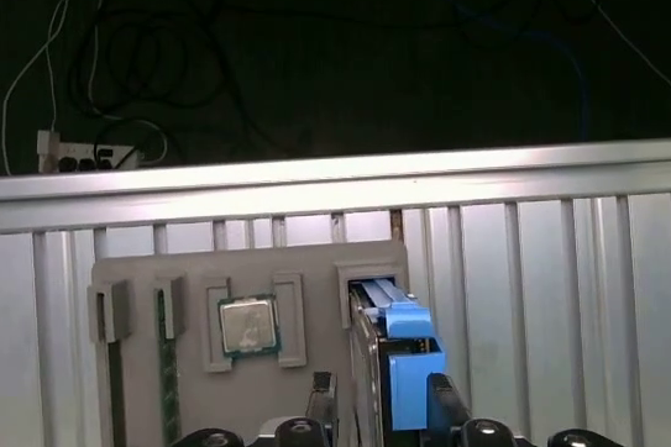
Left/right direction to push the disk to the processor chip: left.
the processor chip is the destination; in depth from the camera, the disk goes farther
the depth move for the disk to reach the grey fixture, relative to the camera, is farther
